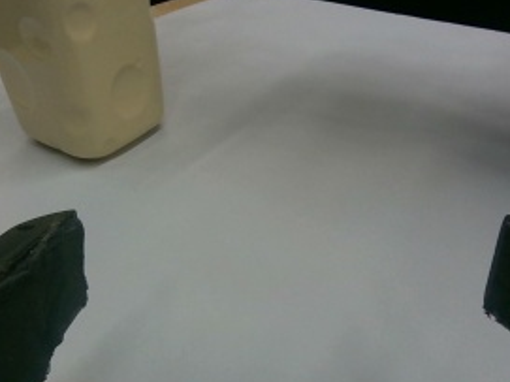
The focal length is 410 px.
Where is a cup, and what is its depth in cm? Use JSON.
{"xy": [78, 72], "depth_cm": 22.9}
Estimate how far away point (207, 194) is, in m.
0.25
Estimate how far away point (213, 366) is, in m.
0.17
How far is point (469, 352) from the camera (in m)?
0.17
